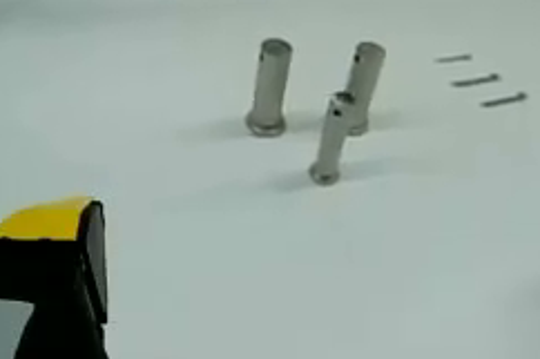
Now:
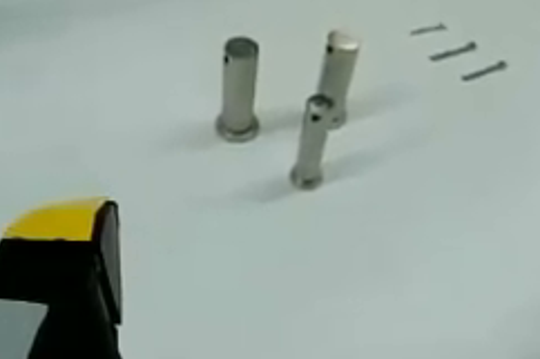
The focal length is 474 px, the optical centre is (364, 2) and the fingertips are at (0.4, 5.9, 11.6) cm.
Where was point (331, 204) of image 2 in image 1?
[349, 202]
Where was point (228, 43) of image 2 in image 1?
[265, 43]
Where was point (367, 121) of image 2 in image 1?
[387, 132]
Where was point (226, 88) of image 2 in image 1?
[259, 84]
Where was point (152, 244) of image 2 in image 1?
[166, 225]
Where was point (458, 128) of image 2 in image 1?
[476, 148]
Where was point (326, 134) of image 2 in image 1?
[345, 137]
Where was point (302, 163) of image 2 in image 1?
[321, 160]
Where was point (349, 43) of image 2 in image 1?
[376, 52]
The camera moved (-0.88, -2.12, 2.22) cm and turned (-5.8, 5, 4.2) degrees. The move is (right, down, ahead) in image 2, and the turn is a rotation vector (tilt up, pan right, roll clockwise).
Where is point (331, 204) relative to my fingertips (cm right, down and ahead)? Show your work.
Match in image 1: (349, 202)
Lens distortion: large, but it mostly cancels out here
With the camera's turn undone = (349, 202) rotated by (5.8, -5, -4.2) degrees = (321, 151)
Parallax in y = 151 - 204 = -53 px
Pixels from centre = 151 - 2 = 149 px
Depth = (focal length × move down - pixels from centre × move ahead) / parallax = (474 × (-2.12) - 149 × 2.22) / (-53) = (-1004.88 - 330.78) / (-53) = -1335.66 / (-53) = 25.2 cm
Right of the camera ≈ -1.9 cm
Down from the camera ≈ 11.4 cm
From the fingertips = (right, down, depth) - fingertips = (-1.9, 11.4, 25.2) - (0.4, 5.9, 11.6) = (-2.3, 5.5, 13.6) cm
Between the fingers? no
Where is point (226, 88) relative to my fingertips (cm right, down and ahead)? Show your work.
Match in image 1: (259, 84)
Lens distortion: small
With the camera's turn undone = (259, 84) rotated by (5.8, -5, -4.2) degrees = (221, 46)
Parallax in y = 46 - 88 = -42 px
Pixels from centre = 46 - 2 = 44 px
Depth = (focal length × move down - pixels from centre × move ahead) / parallax = (474 × (-2.12) - 44 × 2.22) / (-42) = (-1004.88 - 97.68) / (-42) = -1102.56 / (-42) = 26.3 cm
Right of the camera ≈ -7.9 cm
Down from the camera ≈ 5.0 cm
From the fingertips = (right, down, depth) - fingertips = (-7.9, 5.0, 26.3) - (0.4, 5.9, 11.6) = (-8.3, -0.9, 14.7) cm
Between the fingers? no
